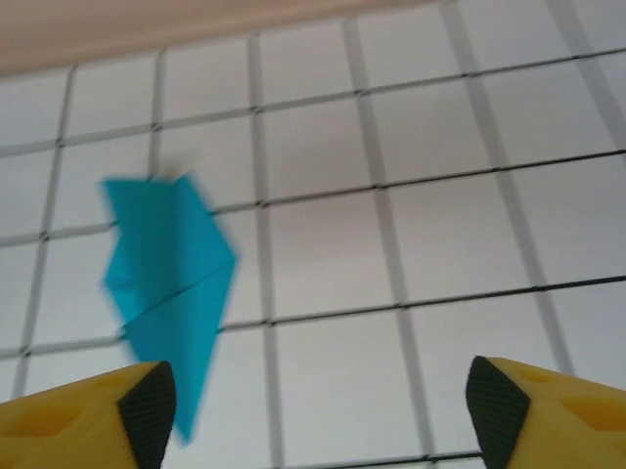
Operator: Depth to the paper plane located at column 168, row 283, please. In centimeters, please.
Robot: 31
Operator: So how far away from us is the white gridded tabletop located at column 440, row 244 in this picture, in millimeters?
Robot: 297
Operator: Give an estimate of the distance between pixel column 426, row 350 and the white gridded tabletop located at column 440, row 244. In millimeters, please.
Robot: 80
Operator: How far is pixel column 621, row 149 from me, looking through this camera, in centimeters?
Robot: 31
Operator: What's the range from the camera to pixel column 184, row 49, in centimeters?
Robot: 40
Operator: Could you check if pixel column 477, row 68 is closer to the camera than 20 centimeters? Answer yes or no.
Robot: No.
